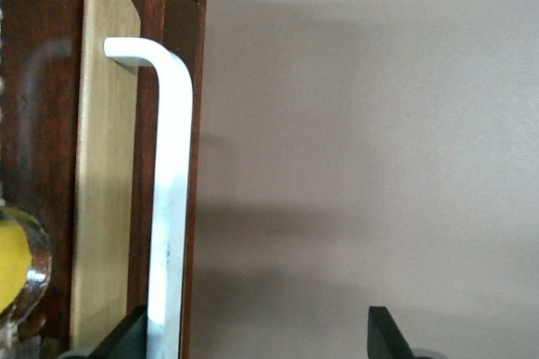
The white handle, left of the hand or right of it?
Left.

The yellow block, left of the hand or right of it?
Left.

